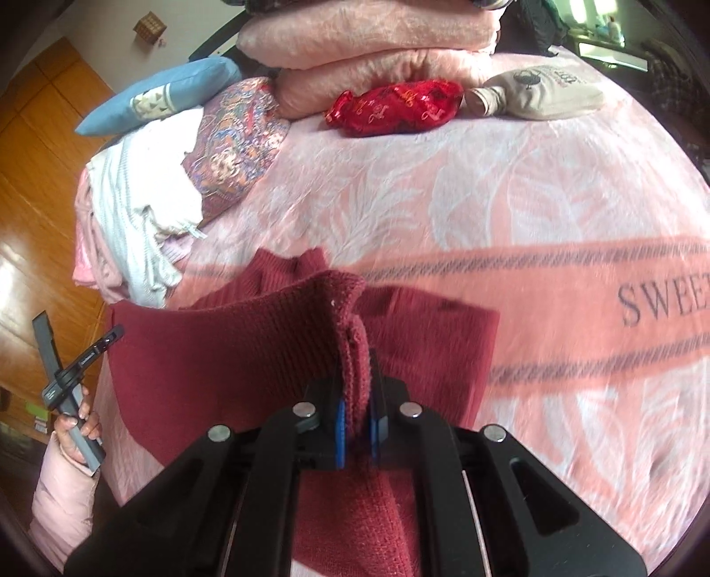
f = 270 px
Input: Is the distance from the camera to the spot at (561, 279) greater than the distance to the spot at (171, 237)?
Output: no
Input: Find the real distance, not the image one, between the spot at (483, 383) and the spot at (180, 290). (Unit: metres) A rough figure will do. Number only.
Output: 0.58
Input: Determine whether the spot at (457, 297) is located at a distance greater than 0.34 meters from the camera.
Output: no
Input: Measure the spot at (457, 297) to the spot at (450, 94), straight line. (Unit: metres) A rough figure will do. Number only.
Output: 0.39
